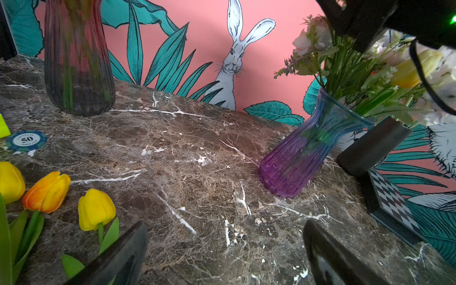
Prompt: Counting everything to the gripper's right as seen by the camera, is the yellow tulip bud at 95,207 one of the things counted?
Response: no

Prompt: Seen from in front of a backlit sign showing this photo, does the purple vase at 290,165 appear to the left or right of the yellow tulip bud at 95,207?
Response: right

Prompt: Advising a photographer using on-camera flash on two matching objects: which risks being overexposed, the purple vase at 290,165 or the yellow tulip bud at 95,207?
Response: the yellow tulip bud

